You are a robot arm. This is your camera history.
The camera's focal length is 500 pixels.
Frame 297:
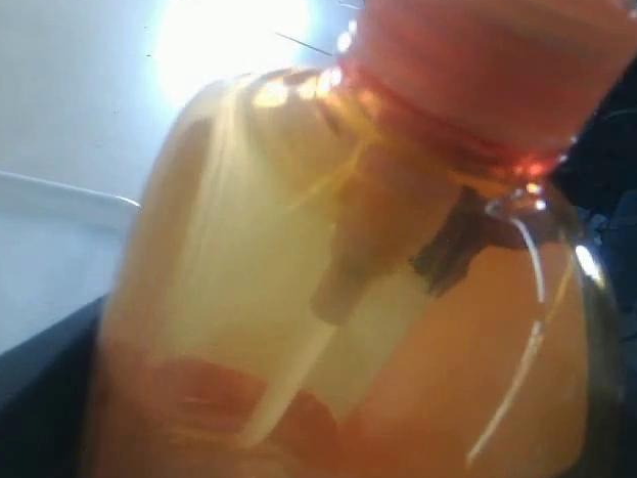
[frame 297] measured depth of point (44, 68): 39 centimetres.
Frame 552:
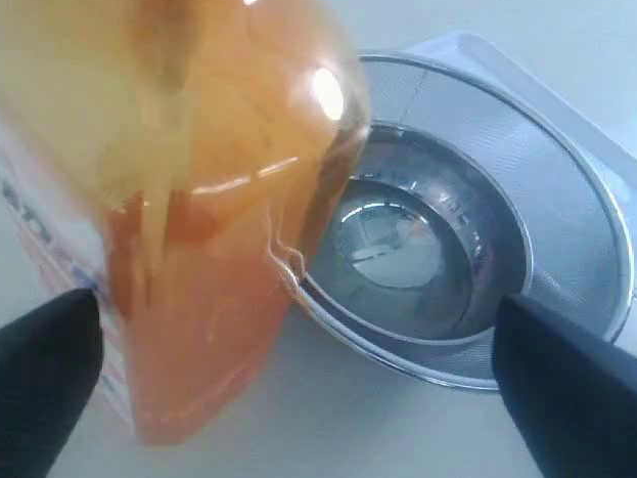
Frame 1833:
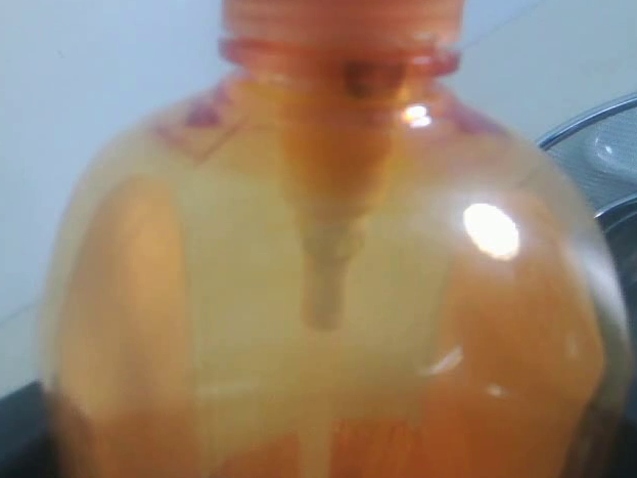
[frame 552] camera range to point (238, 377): 22 centimetres.
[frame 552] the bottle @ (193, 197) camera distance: 10 centimetres.
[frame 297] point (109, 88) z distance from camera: 40 centimetres.
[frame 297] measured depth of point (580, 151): 36 centimetres.
